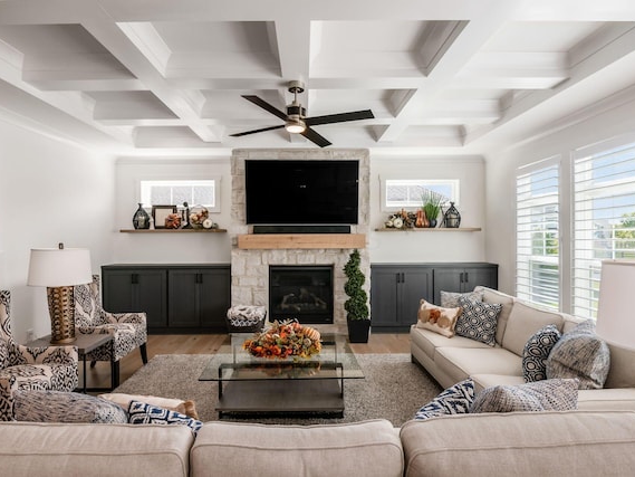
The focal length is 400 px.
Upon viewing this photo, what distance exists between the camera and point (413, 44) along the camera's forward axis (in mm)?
2924

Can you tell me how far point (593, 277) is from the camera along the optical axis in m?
3.76

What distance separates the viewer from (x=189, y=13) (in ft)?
7.00

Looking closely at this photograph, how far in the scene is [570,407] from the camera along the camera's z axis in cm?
149

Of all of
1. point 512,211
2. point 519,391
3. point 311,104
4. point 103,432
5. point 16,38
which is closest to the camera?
point 103,432

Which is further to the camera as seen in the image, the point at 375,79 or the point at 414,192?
the point at 414,192

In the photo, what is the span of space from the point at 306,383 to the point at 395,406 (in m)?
0.73

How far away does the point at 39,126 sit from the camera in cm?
416

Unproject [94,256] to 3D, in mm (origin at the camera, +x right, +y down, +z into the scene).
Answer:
(-3059, 244, 5416)

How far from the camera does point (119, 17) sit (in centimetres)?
217

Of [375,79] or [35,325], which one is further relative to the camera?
[35,325]

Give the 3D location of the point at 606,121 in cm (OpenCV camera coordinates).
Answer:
(256, -104, 360)

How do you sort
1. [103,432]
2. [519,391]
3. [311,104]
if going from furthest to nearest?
[311,104] → [519,391] → [103,432]

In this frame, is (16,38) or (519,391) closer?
(519,391)

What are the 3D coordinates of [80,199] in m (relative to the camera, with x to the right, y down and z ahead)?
(-3.03, -0.50, 5.06)

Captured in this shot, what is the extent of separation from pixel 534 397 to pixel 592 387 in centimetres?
108

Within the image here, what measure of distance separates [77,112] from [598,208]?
4979mm

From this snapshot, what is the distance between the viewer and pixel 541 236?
465 cm

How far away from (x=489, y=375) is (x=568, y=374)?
55cm

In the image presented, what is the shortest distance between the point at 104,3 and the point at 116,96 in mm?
2212

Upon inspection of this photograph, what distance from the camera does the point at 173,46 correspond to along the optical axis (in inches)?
112

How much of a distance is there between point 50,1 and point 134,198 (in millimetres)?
4283

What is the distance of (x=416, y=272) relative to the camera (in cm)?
566
